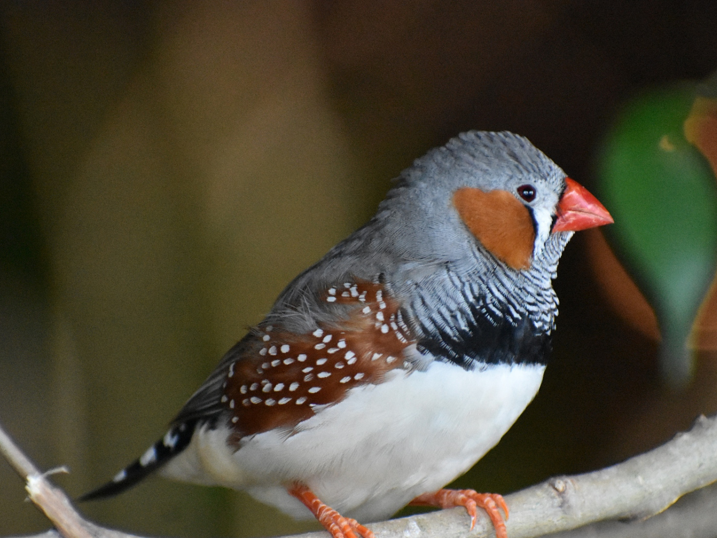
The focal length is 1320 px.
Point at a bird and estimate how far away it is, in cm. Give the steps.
Pixel: (392, 350)
Opposite edges: (80, 499), (569, 178)
Span in pixels = √((569 - 80)² + (499 - 178)²) = 585 px
True span ≈ 10.2 cm
Depth = focal length · true span / span in pixels = 1320 · 10.2 / 585 = 23.0 cm
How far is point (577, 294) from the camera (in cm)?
33.3
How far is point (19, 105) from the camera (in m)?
0.31
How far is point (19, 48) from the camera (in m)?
0.31
